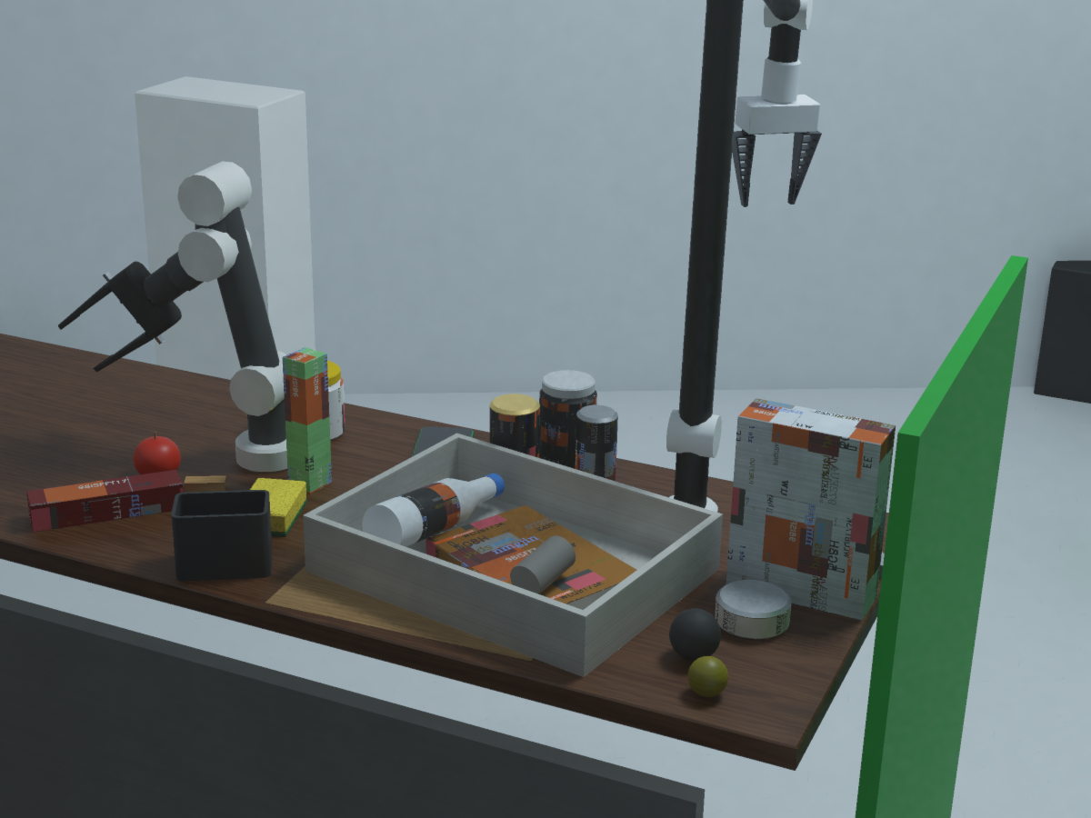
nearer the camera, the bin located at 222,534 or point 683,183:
the bin located at 222,534
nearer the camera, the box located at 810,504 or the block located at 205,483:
the box
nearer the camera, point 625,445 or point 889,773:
point 889,773
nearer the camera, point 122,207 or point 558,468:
point 558,468
